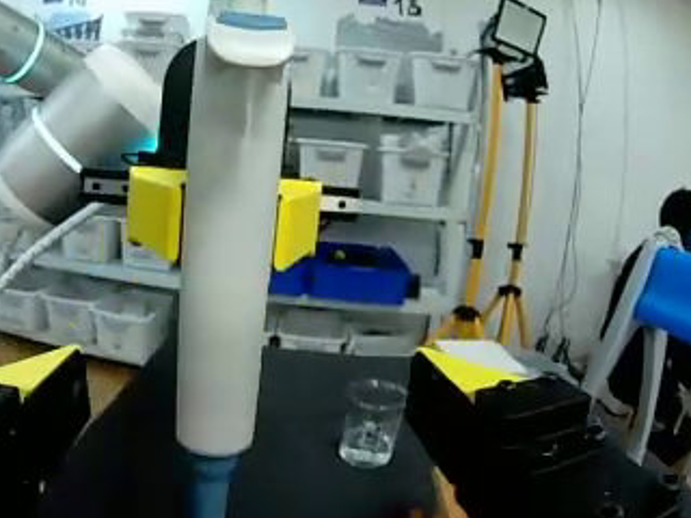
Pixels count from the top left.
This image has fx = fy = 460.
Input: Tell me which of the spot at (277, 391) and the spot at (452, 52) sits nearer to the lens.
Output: the spot at (277, 391)
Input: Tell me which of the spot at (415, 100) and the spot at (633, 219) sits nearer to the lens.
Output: the spot at (415, 100)
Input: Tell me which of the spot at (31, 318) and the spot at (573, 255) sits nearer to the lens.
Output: the spot at (31, 318)
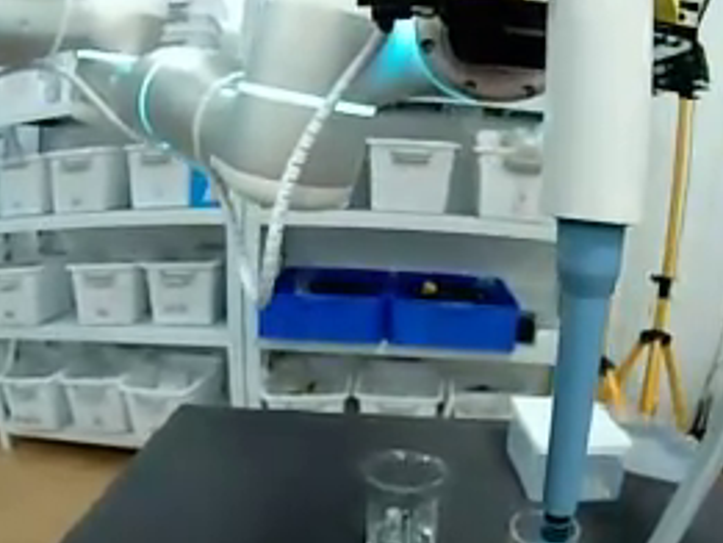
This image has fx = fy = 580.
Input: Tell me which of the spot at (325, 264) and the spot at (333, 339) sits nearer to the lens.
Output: the spot at (333, 339)
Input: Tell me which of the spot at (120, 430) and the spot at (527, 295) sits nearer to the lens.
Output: the spot at (120, 430)
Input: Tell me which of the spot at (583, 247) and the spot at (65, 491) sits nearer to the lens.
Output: the spot at (583, 247)
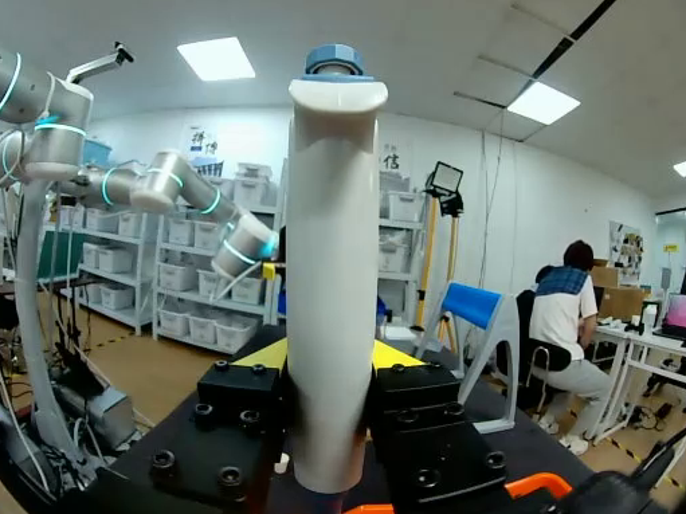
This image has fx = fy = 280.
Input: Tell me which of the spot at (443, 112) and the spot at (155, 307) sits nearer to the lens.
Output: the spot at (155, 307)
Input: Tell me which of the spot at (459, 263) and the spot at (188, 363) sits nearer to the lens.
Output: the spot at (188, 363)
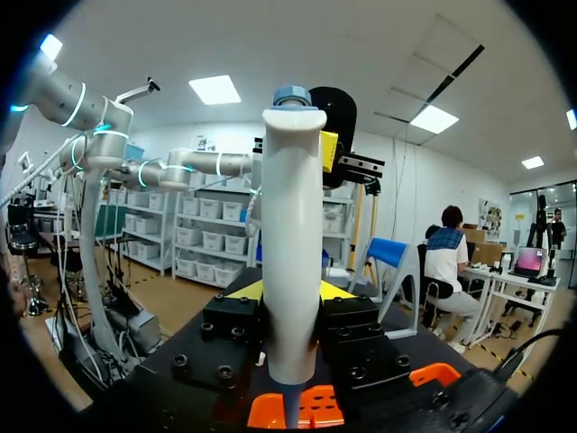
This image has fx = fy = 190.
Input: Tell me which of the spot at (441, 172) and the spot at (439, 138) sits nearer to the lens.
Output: the spot at (439, 138)
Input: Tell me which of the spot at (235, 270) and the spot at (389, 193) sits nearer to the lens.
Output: the spot at (235, 270)
